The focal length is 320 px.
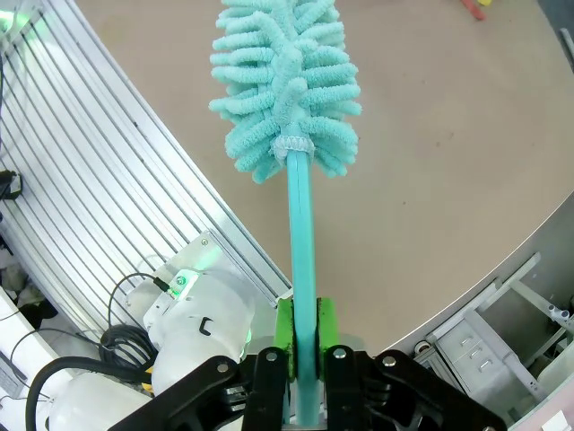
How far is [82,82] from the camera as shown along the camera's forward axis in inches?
18.22

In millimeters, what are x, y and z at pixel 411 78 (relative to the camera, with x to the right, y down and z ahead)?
(156, -179, 353)

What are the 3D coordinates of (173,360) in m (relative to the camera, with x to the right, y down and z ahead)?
(-0.135, 0.166, 0.351)

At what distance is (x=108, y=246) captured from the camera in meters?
0.541

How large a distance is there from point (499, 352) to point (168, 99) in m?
1.478

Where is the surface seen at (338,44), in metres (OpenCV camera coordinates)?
(0.024, -0.082, 0.131)

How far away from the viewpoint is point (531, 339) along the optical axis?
1.496m

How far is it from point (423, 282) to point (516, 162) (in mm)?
228

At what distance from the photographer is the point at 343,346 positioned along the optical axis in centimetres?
10.5

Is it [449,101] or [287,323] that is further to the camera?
[449,101]

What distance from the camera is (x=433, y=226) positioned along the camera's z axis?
0.405m

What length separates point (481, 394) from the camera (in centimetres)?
105.1

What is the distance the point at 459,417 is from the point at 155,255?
0.555 metres

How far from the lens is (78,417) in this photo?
0.198 metres

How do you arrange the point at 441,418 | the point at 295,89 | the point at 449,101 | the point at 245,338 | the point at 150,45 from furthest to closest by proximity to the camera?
the point at 245,338
the point at 449,101
the point at 150,45
the point at 295,89
the point at 441,418

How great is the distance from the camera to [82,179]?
50.7cm

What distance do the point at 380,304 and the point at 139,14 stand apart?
20.02 inches

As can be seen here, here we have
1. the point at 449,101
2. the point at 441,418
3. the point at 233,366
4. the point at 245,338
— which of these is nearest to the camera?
the point at 441,418

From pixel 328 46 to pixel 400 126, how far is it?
0.278 metres

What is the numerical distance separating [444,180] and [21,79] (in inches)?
30.63

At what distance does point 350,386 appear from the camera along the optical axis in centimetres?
8.5

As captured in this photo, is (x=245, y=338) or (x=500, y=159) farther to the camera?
(x=245, y=338)
